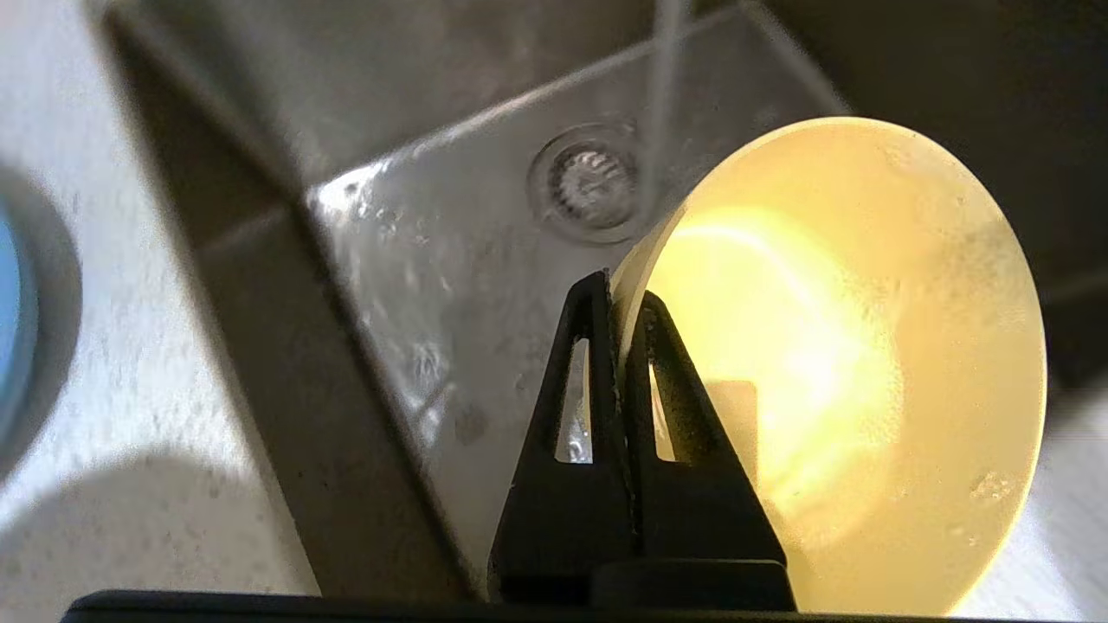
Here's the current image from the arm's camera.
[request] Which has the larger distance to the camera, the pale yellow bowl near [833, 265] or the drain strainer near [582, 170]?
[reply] drain strainer
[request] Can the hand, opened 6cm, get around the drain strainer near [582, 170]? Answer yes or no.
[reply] no
